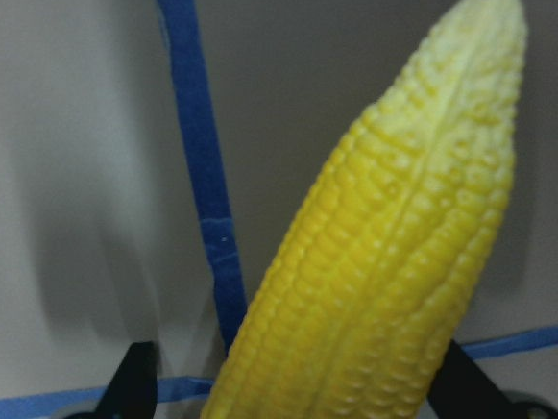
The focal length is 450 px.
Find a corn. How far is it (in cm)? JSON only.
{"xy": [360, 303], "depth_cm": 10.1}
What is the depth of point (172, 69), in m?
0.125
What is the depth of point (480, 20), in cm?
9.2
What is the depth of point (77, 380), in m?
0.155
